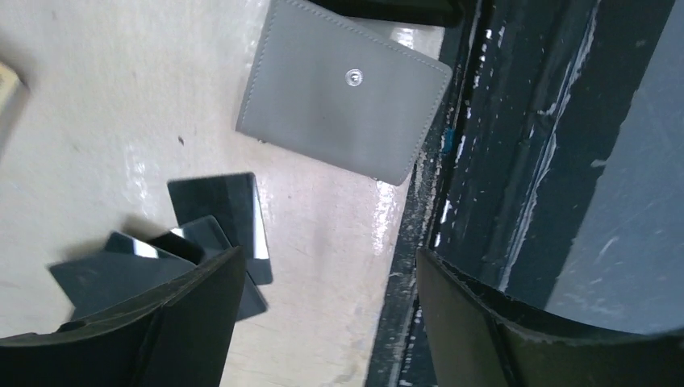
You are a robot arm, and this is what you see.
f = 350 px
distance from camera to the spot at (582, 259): 27.4 centimeters
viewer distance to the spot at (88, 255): 21.5 centimeters
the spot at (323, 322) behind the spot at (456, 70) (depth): 6.0 centimeters
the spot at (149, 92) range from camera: 19.2 centimeters
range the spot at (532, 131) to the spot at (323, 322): 20.5 centimeters
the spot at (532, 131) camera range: 22.8 centimeters
